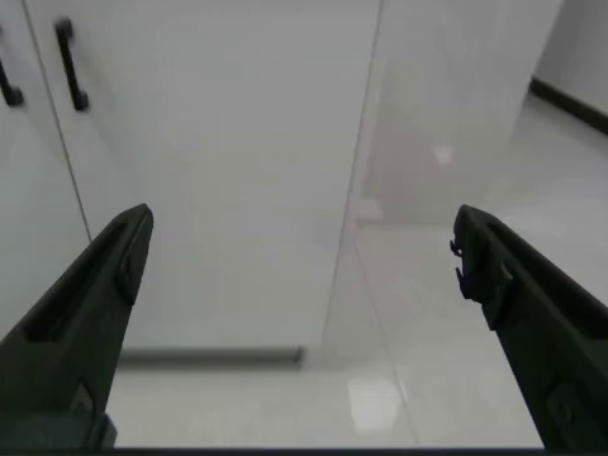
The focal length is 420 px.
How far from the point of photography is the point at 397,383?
82.1 cm

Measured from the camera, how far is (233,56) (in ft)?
1.543

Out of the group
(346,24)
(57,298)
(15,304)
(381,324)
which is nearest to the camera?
(57,298)

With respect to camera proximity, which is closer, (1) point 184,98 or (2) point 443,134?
(1) point 184,98

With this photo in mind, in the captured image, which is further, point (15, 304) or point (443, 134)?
point (443, 134)

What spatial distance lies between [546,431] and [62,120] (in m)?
0.565

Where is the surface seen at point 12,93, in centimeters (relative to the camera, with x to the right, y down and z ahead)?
(-33.9, -15.7, 45.8)

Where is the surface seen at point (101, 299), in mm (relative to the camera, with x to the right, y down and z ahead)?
(-43, 15, 86)

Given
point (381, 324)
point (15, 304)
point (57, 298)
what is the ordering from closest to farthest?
point (57, 298), point (15, 304), point (381, 324)

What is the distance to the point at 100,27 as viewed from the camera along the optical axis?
1.438 feet

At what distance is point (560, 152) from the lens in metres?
1.688

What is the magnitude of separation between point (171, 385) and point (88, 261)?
784 mm

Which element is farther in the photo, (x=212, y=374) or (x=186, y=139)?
(x=212, y=374)

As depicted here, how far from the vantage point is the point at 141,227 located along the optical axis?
0.110 metres

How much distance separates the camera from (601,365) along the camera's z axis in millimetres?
72

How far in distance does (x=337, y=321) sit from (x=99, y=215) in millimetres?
554

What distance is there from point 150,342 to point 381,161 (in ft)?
2.628

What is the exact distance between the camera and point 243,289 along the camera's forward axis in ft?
2.270

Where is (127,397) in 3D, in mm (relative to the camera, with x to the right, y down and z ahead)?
(-336, 321, 765)

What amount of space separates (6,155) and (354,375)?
0.695 m

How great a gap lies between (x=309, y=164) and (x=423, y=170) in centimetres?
78.1

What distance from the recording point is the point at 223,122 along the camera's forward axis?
51.6 cm

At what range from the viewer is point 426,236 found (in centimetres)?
117.1
